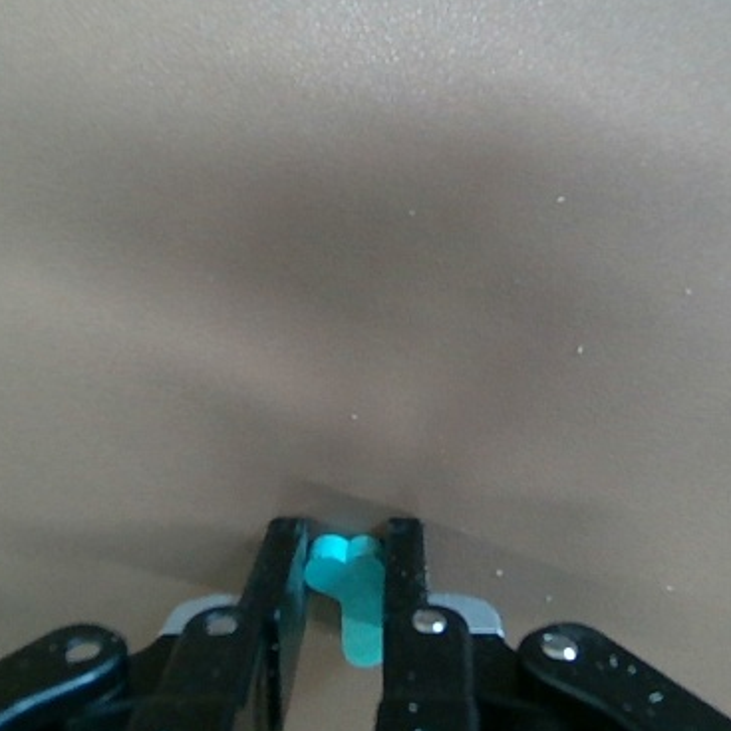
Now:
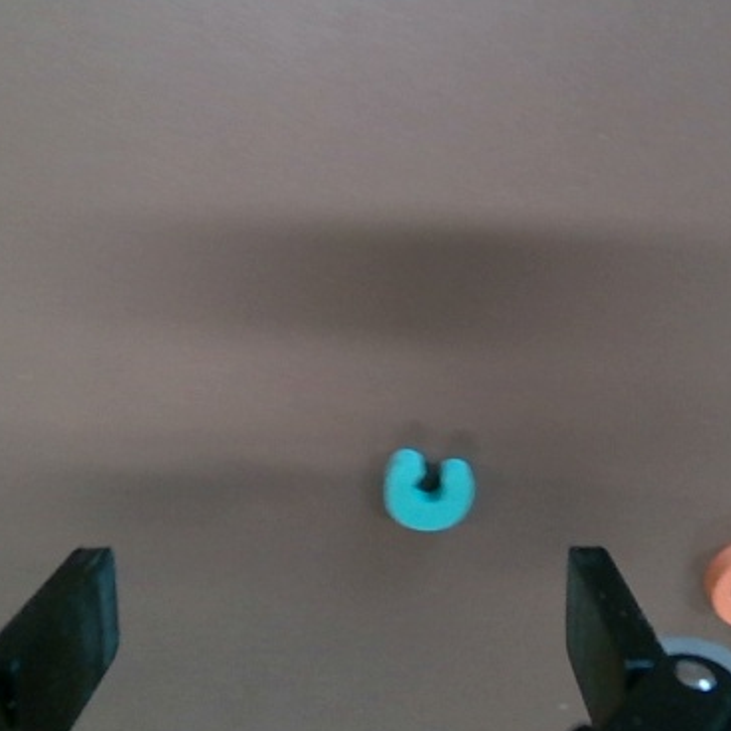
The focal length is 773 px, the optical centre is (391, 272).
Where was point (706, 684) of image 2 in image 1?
on the gripper
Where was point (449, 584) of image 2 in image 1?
out of view
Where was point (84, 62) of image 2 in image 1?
out of view
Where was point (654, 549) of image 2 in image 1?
out of view
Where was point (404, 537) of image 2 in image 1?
out of view
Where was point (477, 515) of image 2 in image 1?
out of view
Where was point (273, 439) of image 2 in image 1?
out of view
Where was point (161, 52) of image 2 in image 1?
out of view
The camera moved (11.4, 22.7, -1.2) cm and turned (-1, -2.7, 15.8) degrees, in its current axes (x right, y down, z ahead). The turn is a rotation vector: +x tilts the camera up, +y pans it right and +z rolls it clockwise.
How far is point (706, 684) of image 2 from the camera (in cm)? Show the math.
Same point in image 1: it moves with the camera, so can't triangulate
Depth by eye ≈ 10.1 cm
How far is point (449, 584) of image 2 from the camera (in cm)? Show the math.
Same point in image 1: out of view, so can't triangulate
Depth by eye ≈ 23.5 cm
